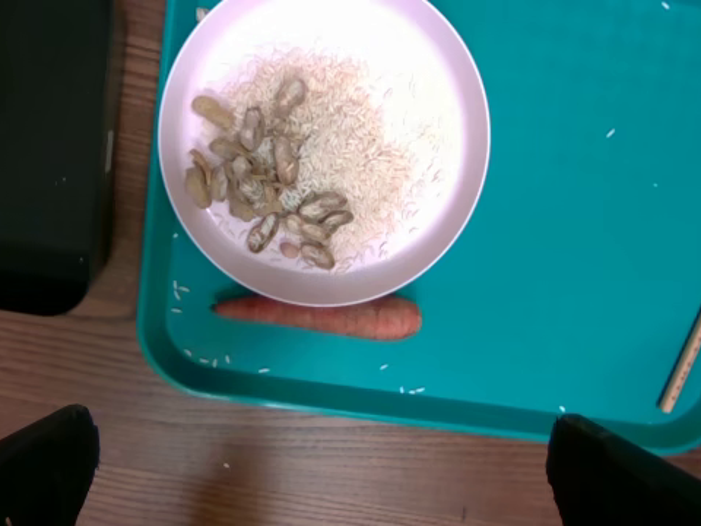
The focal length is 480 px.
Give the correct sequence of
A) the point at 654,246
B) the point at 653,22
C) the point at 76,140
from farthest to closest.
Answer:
the point at 654,246
the point at 653,22
the point at 76,140

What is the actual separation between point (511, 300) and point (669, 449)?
0.540 ft

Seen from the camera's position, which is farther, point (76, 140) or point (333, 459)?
point (333, 459)

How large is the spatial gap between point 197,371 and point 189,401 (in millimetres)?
27

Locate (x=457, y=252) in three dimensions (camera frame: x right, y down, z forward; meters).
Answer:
(0.068, -0.007, 0.309)

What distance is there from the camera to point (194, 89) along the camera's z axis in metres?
0.26

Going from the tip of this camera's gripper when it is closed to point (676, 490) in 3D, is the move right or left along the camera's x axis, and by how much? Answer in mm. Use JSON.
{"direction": "right", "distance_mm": 51}

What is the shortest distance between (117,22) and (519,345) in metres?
0.32

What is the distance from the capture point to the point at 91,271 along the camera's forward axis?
0.27m

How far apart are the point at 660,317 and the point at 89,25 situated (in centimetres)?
40.5

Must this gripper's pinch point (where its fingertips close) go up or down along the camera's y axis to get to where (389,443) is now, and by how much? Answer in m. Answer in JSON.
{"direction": "down", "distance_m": 0.096}

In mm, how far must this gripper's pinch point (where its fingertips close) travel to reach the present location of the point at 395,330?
200

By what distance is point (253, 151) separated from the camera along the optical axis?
266 mm

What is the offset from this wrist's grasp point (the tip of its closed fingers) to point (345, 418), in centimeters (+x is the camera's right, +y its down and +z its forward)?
(0.2, 7.5, 23.9)

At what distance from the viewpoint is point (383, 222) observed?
29.4 centimetres

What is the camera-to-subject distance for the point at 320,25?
265 mm

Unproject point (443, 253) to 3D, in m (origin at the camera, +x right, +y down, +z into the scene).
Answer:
(0.056, -0.006, 0.291)

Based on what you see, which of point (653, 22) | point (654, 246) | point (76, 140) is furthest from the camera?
point (654, 246)

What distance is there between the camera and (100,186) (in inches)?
10.41

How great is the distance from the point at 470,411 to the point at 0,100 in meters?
0.35

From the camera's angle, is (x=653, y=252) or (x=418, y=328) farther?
(x=653, y=252)

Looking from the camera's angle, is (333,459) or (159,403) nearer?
(159,403)

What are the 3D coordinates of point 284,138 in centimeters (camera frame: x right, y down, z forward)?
(-3.7, -7.0, 26.4)

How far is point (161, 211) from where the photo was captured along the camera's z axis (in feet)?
0.90

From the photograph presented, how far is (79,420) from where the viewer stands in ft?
0.28

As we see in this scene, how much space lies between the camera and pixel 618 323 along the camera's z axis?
0.34 m

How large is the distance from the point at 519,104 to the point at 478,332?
5.80 inches
